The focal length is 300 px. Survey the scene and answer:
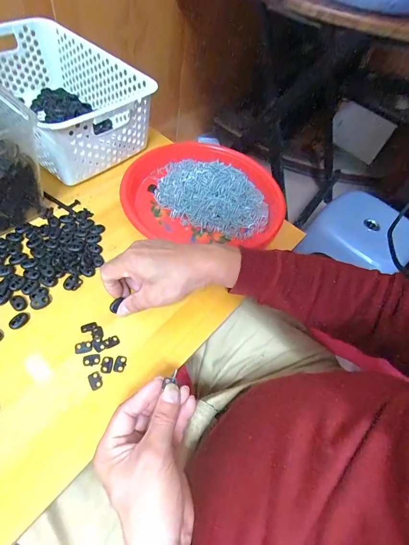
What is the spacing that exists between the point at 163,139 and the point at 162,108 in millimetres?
886

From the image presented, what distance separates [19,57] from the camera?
21.79 inches

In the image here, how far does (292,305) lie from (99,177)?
371 mm

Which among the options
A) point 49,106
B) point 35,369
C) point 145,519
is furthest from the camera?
point 49,106

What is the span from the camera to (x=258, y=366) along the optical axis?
429mm

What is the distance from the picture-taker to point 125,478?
244 mm

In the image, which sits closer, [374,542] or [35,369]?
[374,542]

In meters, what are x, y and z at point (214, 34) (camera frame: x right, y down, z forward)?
(0.026, -0.628, 0.798)

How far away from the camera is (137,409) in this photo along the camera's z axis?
281 mm

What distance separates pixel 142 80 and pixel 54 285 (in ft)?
1.159

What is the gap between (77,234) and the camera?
1.413ft

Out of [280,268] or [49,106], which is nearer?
[280,268]

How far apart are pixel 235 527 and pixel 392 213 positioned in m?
1.005

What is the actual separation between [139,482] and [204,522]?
0.069m

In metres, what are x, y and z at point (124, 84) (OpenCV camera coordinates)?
(-0.137, -0.322, 0.517)

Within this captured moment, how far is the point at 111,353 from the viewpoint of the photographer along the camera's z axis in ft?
1.143

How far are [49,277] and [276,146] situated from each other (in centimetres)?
130.8

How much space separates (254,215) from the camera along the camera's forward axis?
0.498 metres

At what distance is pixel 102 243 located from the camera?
1.421 feet

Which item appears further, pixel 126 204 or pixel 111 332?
pixel 126 204

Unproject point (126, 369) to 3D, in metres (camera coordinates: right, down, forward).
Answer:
(-0.088, 0.110, 0.343)

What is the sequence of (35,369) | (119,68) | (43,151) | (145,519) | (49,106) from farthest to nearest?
(49,106) → (119,68) → (43,151) → (35,369) → (145,519)

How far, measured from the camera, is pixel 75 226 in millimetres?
438
